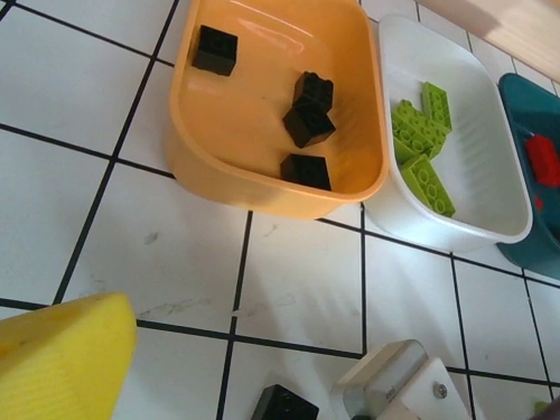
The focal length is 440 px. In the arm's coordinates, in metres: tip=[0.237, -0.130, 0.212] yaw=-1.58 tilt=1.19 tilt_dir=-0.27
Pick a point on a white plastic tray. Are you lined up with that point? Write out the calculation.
White plastic tray: pixel (477, 167)
Going straight down, the gripper lands at: (139, 417)
Gap right in the picture: about 0.275 m
Gap up in the picture: about 0.251 m
Picture right, in the arm's axes = (cos(yaw), sin(yaw)) = (cos(-1.58), sin(-1.58)) = (-0.009, -1.000)
Picture up, in the arm's axes = (-sin(yaw), cos(yaw)) = (1.000, -0.009)
Move = gap right * picture right + gap up * picture up = 0.275 * (-0.009, -1.000) + 0.251 * (1.000, -0.009) = (0.249, -0.277) m
Goal = tip + move = (0.237, -0.130) + (0.249, -0.277) = (0.486, -0.407) m
Distance to move = sqrt(0.249^2 + (-0.277)^2) = 0.372 m
Lined up (within 0.02 m)? 0.372 >= 0.02, so no
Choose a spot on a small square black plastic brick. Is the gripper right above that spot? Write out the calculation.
Small square black plastic brick: pixel (216, 50)
Going straight down, the gripper lands at: (139, 417)
Gap right in the picture: about -0.016 m (measured in the arm's xy plane; from this camera angle, the point appears right of the landing spot)
Gap up in the picture: about 0.256 m
Picture right, in the arm's axes = (cos(yaw), sin(yaw)) = (cos(-1.58), sin(-1.58)) = (-0.009, -1.000)
Picture up, in the arm's axes = (-sin(yaw), cos(yaw)) = (1.000, -0.009)
Move = gap right * picture right + gap up * picture up = -0.016 * (-0.009, -1.000) + 0.256 * (1.000, -0.009) = (0.256, 0.014) m
Goal = tip + move = (0.237, -0.130) + (0.256, 0.014) = (0.493, -0.116) m
Distance to move = sqrt(0.256^2 + 0.014^2) = 0.256 m
Lined up (within 0.02 m)? 0.256 >= 0.02, so no
